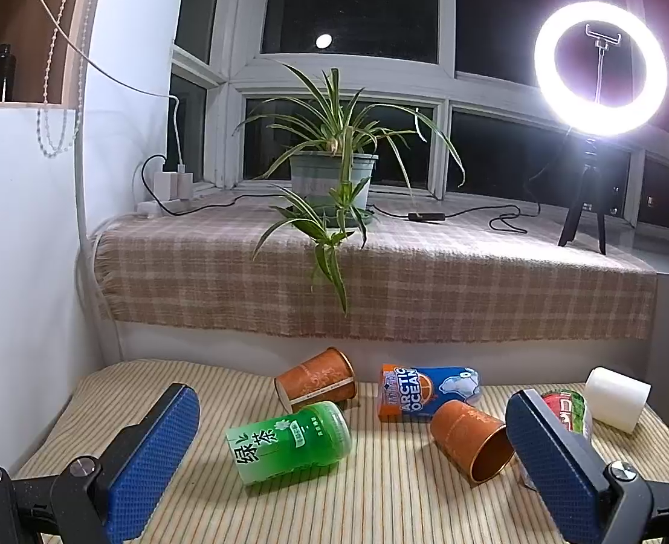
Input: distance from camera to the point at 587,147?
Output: I'd say 53.1 centimetres.
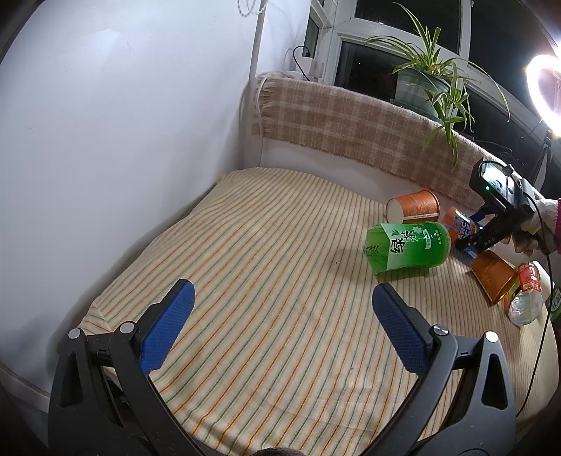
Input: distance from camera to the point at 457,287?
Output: I'd say 23.6 centimetres.
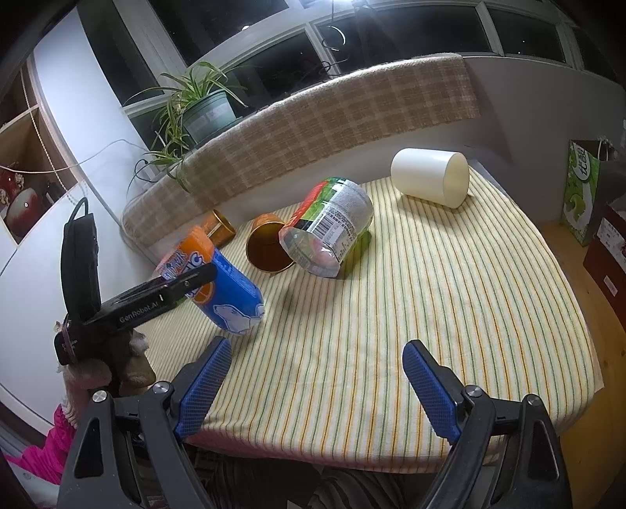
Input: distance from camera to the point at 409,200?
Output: I'd say 31.6 centimetres.
